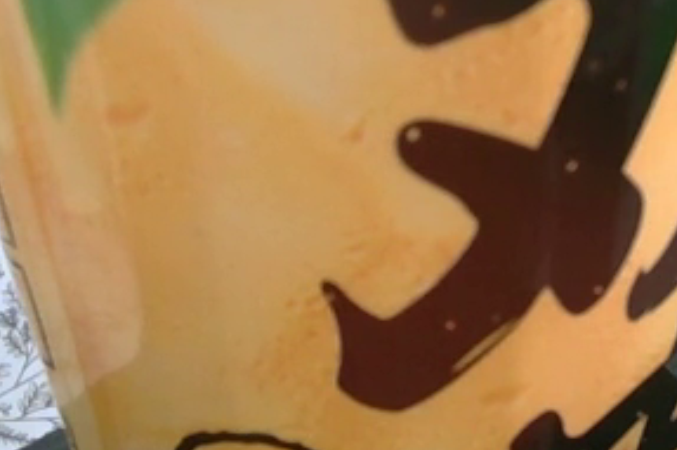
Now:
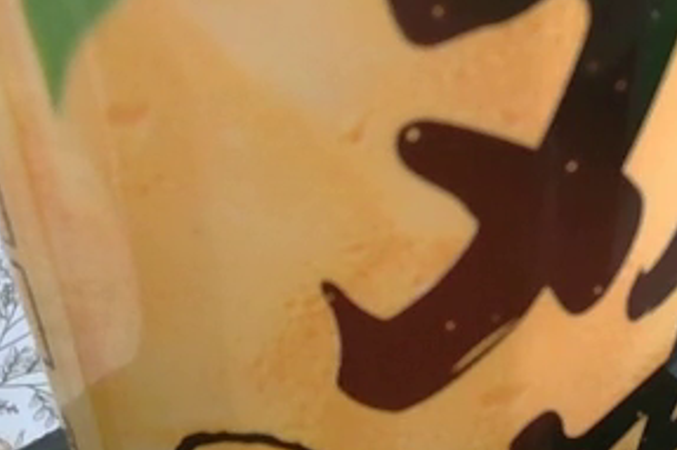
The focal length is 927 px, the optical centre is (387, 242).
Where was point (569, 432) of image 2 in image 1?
on the gripper
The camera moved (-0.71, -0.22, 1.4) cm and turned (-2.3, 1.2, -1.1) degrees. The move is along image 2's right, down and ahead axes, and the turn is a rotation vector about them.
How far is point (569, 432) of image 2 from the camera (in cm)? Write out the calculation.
Match in image 1: it moves with the camera, so can't triangulate
Depth ≈ 6.6 cm
